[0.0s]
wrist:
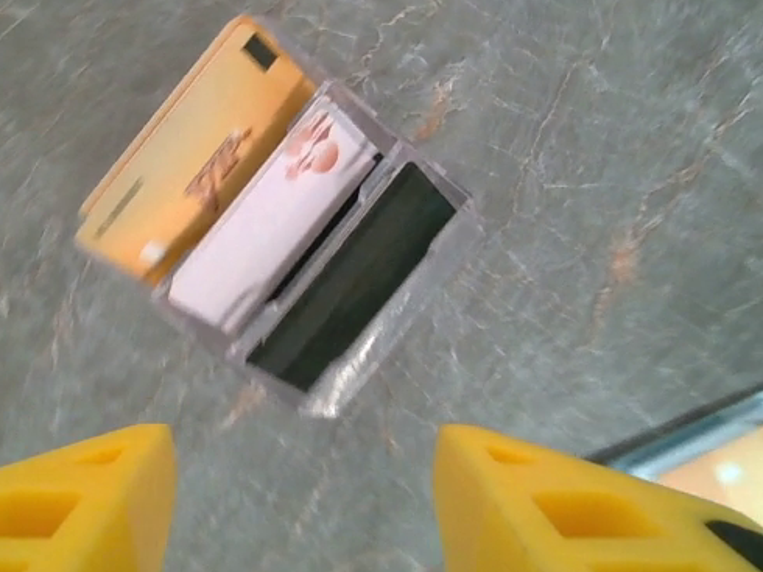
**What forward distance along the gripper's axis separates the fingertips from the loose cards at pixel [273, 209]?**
13.0 centimetres

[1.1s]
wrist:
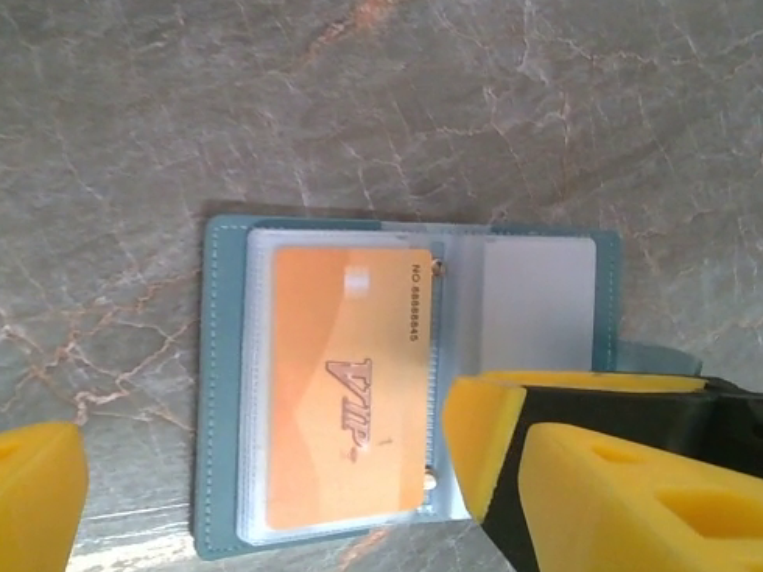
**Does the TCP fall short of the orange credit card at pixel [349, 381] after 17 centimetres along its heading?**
no

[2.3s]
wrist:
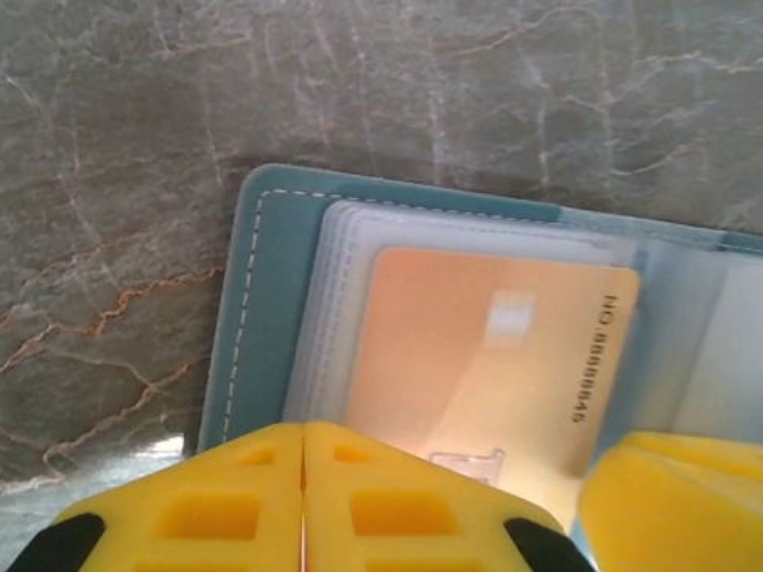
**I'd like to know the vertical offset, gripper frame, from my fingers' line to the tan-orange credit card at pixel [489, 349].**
0.9 centimetres up

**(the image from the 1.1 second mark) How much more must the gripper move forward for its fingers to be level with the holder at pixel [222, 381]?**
7.4 centimetres

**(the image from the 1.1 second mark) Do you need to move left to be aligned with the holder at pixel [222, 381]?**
yes

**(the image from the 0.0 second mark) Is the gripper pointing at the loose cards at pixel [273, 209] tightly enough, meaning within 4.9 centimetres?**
yes

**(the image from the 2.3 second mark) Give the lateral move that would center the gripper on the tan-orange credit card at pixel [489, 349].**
3.1 centimetres to the right

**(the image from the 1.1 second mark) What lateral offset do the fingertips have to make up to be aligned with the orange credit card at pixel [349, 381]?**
1.5 centimetres to the right

